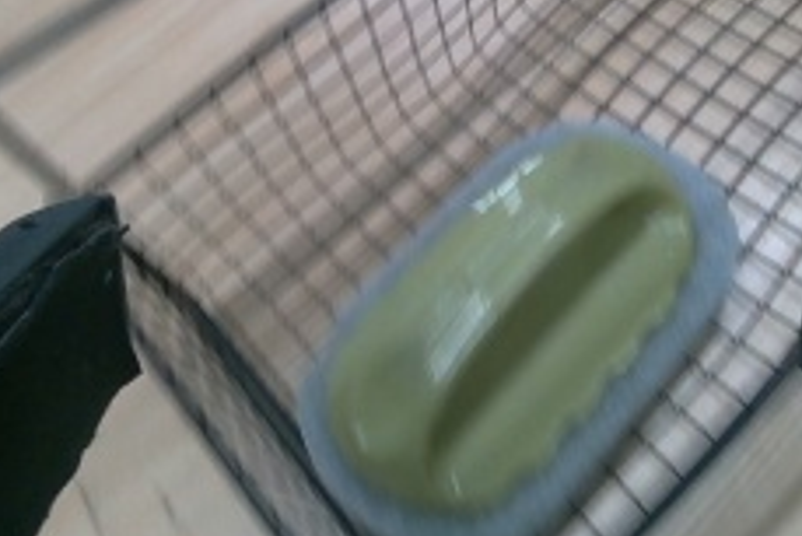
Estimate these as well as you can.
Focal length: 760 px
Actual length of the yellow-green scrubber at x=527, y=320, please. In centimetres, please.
approx. 13.1 cm
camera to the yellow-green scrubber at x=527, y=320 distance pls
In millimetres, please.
approx. 187 mm
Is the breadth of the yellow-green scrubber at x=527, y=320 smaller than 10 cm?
yes
